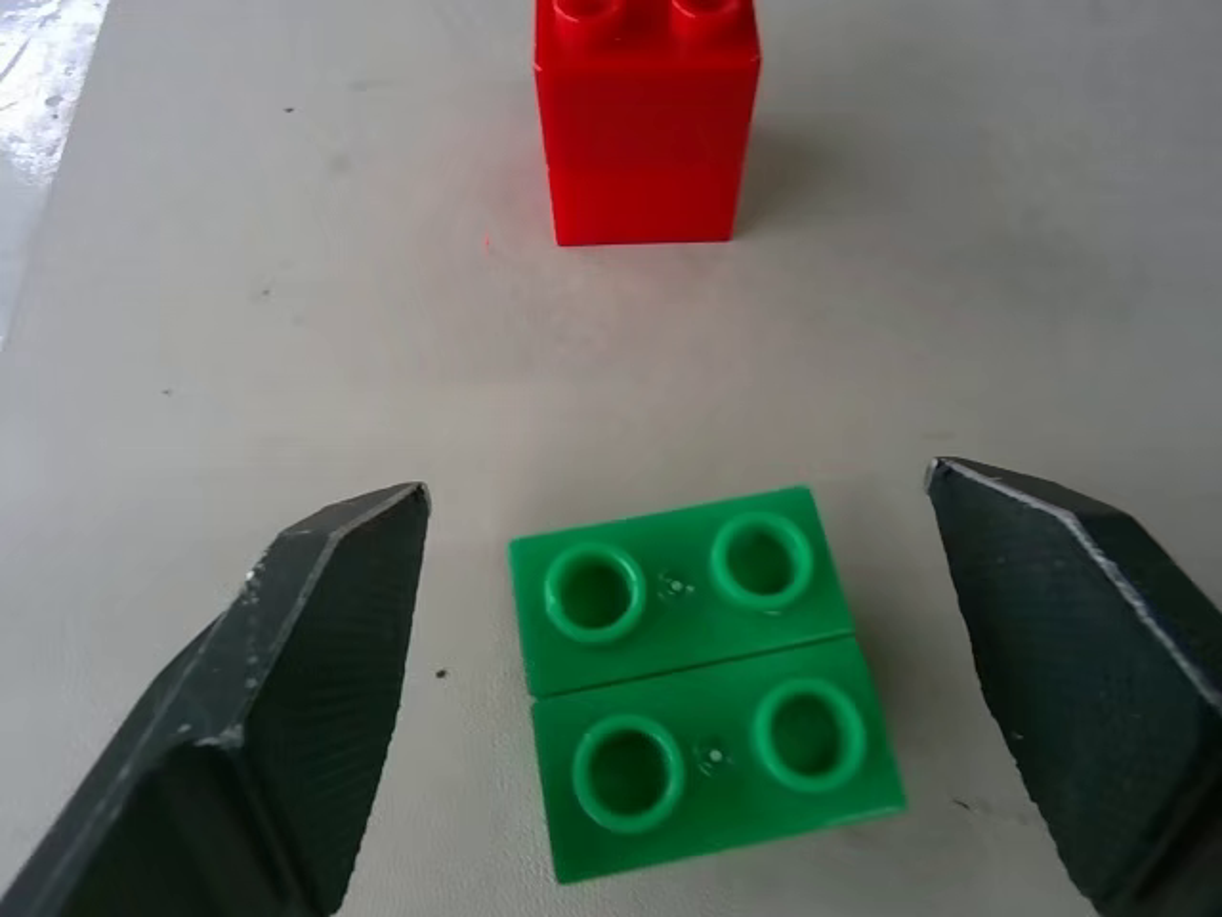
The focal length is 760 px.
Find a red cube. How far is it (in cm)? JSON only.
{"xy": [648, 119], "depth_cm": 10.8}
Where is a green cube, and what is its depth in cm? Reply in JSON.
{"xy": [705, 677], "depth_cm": 8.5}
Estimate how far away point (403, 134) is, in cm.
14.3
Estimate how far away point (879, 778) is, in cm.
8.0
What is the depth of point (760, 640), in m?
0.086
